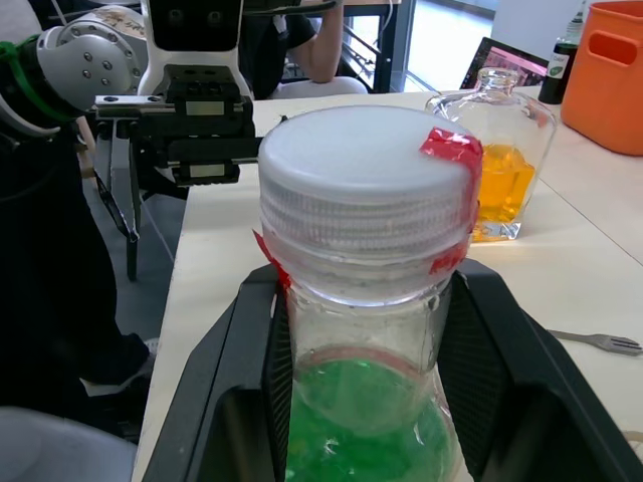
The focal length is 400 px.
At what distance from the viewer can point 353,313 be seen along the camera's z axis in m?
0.070

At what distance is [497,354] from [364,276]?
0.024m

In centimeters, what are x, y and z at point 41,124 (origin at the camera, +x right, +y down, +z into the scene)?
(-20.3, -8.4, 28.0)

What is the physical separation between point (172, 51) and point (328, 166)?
0.166m

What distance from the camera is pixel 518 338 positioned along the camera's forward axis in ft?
0.204

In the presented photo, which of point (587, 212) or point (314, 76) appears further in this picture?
point (314, 76)

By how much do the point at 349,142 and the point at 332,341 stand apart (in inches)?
1.49

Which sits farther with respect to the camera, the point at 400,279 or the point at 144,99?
the point at 144,99

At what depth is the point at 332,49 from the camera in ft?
3.632

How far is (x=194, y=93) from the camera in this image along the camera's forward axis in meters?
0.184

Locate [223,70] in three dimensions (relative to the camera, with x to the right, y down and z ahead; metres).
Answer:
(-0.050, -0.086, 0.199)

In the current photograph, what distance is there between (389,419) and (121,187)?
16.4 centimetres

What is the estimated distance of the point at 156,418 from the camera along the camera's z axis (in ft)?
0.721

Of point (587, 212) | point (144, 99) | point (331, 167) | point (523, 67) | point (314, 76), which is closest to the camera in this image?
point (331, 167)

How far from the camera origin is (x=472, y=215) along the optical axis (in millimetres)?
66

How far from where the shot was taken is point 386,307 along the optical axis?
0.068 meters

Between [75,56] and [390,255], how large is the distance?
276 millimetres

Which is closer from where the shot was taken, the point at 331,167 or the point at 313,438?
the point at 331,167

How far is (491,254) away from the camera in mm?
341

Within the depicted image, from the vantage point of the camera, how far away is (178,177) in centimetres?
19.5

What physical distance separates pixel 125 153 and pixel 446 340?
0.172m

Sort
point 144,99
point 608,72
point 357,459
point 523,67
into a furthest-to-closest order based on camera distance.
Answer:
point 523,67, point 608,72, point 144,99, point 357,459

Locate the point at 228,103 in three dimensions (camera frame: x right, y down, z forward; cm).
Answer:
(-4.5, -6.6, 19.0)
